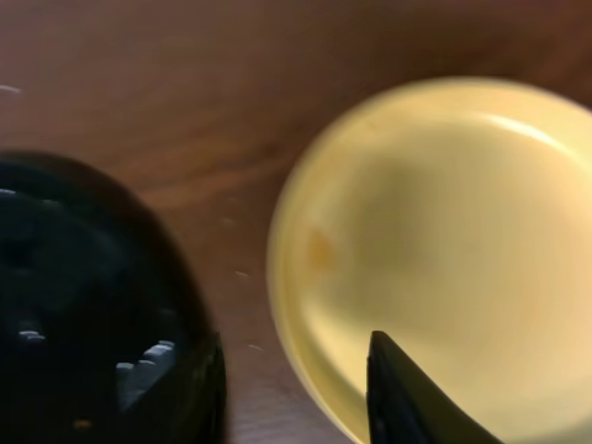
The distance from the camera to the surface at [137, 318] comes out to 21.7 centimeters.
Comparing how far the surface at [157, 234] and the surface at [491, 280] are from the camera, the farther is the surface at [157, 234].
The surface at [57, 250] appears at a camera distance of 23.6 centimeters.
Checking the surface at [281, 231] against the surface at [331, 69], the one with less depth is the surface at [281, 231].
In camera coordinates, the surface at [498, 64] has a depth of 22.3 centimeters.
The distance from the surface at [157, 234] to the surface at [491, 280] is 18.0 centimeters.
